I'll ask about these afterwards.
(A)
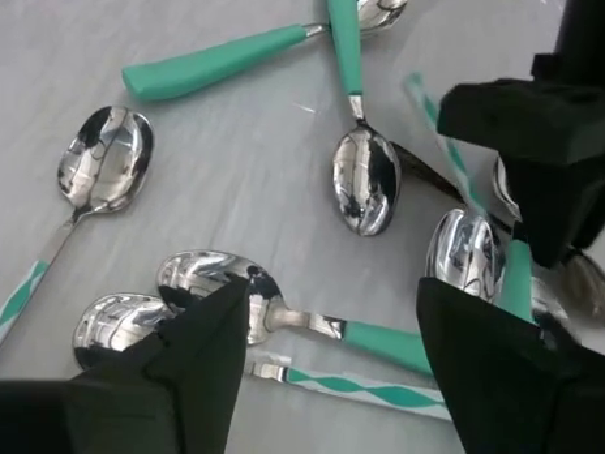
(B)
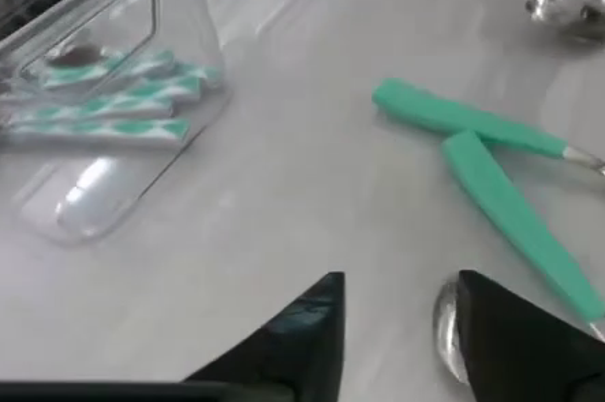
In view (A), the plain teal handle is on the left.
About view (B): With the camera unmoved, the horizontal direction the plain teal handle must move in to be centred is left.
